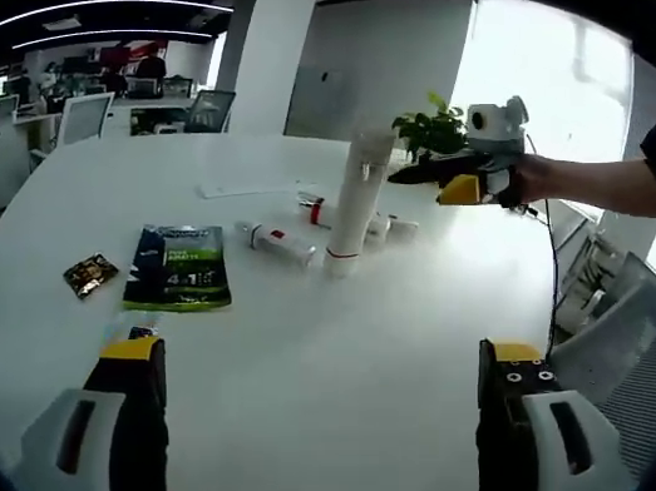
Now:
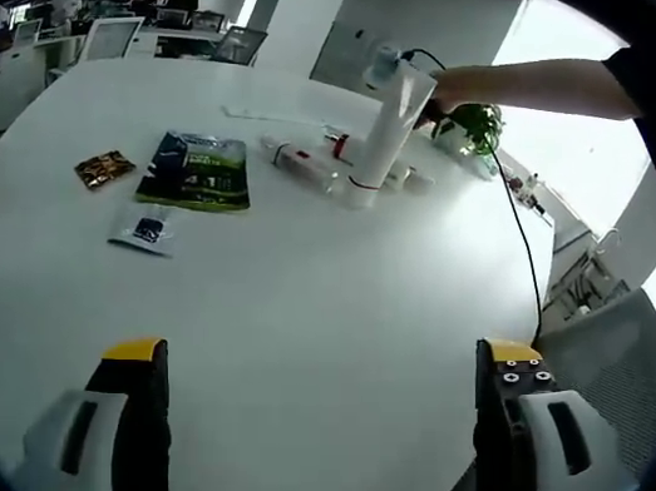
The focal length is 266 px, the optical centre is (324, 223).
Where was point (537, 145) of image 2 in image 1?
hidden
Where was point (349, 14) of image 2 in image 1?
[311, 58]
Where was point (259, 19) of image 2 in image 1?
[225, 78]
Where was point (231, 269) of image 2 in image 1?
[222, 369]
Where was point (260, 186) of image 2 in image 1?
[239, 275]
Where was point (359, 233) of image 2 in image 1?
[345, 305]
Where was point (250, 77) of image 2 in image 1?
[222, 147]
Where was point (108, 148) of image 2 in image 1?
[91, 252]
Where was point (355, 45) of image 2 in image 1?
[323, 89]
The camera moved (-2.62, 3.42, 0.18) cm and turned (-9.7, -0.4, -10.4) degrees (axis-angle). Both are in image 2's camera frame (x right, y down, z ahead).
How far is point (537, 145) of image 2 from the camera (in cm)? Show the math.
Same point in image 1: hidden, so can't triangulate
Estimated depth ≈ 169.4 cm
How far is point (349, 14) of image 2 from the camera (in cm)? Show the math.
Same point in image 1: (311, 58)
Lens distortion: too large to triangulate
Estimated depth ≈ 285.9 cm
